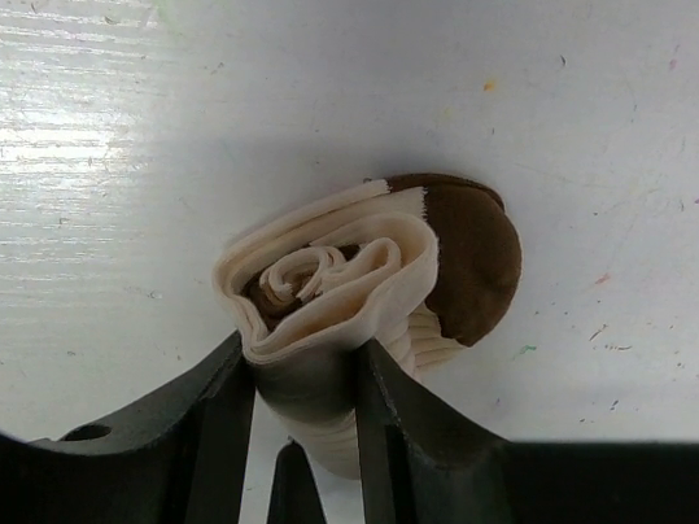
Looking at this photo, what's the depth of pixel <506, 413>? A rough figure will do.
23 cm
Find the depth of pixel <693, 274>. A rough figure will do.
20 cm
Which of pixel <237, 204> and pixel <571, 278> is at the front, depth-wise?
pixel <237, 204>
